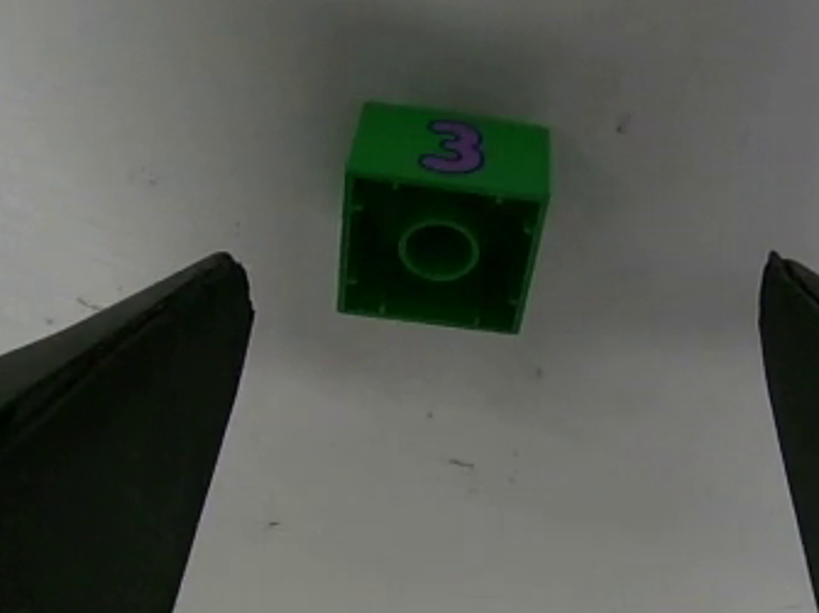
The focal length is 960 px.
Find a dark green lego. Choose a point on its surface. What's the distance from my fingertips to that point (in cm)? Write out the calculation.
Where the fingertips would meet: pixel (502, 275), depth ≈ 14.9 cm
Dark green lego: pixel (448, 189), depth ≈ 14.7 cm
Forward = object depth - fingertip depth = 14.7 - 14.9 = -0.2 cm
Right of the fingertips ≈ -0.8 cm
Down from the fingertips ≈ -1.3 cm
Total distance = √(forward² + right² + down²) = √((-0.2)² + (-0.8)² + (-1.3)²) = 1.5 cm
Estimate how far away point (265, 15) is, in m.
0.155
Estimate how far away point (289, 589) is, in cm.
26.3
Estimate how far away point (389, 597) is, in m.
0.265
